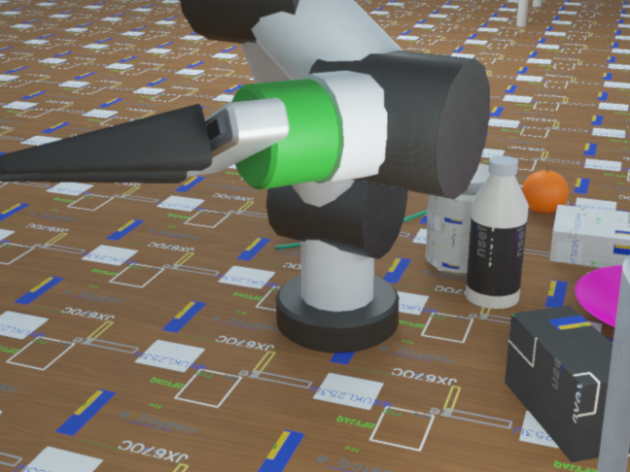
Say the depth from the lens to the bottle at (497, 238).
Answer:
933 mm
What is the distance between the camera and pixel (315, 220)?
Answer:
844 mm
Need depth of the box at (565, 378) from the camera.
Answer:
715 mm
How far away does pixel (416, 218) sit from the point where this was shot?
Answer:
1208 mm
